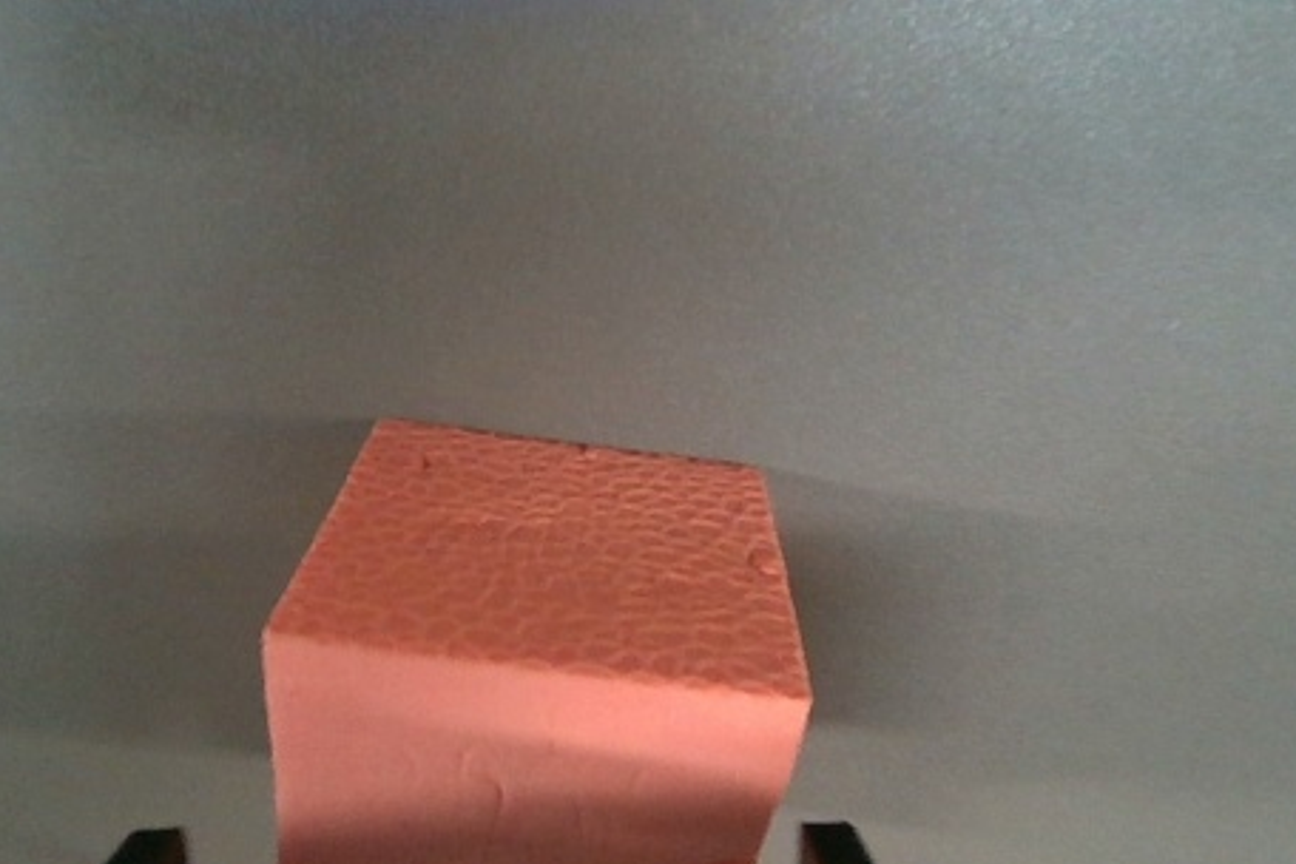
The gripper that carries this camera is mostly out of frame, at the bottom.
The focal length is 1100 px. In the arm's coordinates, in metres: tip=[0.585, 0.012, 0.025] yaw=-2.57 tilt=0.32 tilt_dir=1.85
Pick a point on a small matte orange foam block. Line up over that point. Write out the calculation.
Small matte orange foam block: pixel (527, 751)
Going straight down, the gripper lands at: (497, 856)
Error right in the image ~ 0.009 m
Error up in the image ~ 0.040 m
Image right, in the arm's axes = (cos(yaw), sin(yaw)) = (cos(-2.57), sin(-2.57)) = (-0.841, -0.541)
Image up, in the arm's axes = (-sin(yaw), cos(yaw)) = (0.541, -0.841)
Move = error right * image right + error up * image up = 0.009 * (-0.841, -0.541) + 0.040 * (0.541, -0.841) = (0.014, -0.039) m
Goal = tip + move = (0.585, 0.012) + (0.014, -0.039) = (0.599, -0.027) m
Distance to move = sqrt(0.014**2 + (-0.039)**2) = 0.041 m
Lined up before the move (within 0.02 m)? 0.041 >= 0.02, so no
